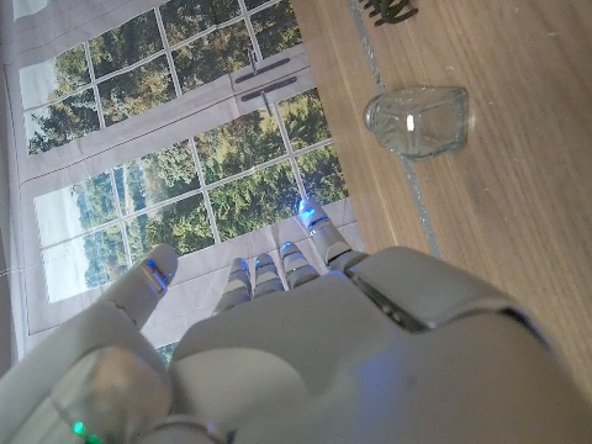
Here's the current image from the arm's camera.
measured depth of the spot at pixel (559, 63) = 15.0 centimeters
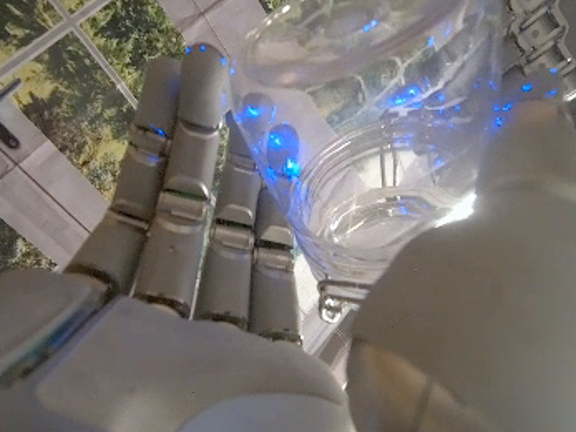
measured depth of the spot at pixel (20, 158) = 44.8 centimeters
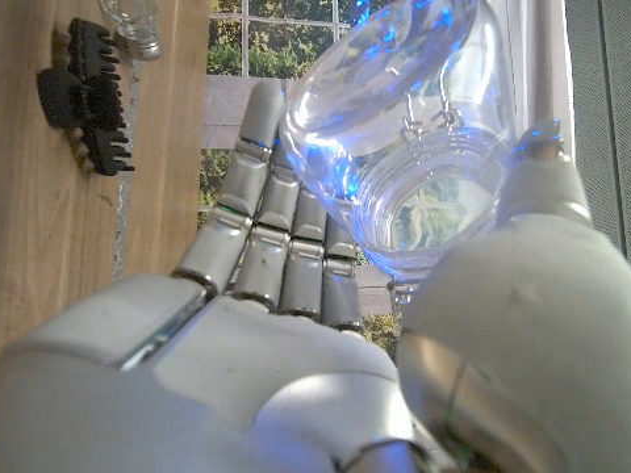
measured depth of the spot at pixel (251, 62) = 66.1 centimeters
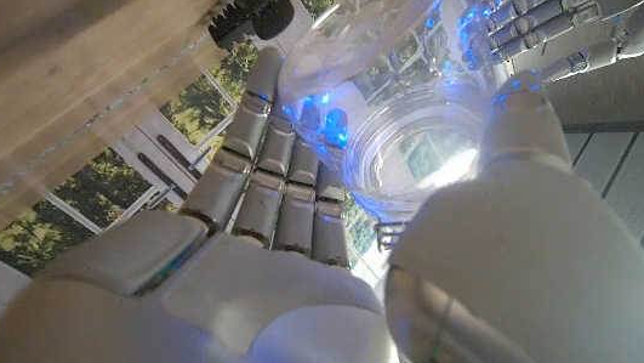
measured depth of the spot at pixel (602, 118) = 174.1 centimeters
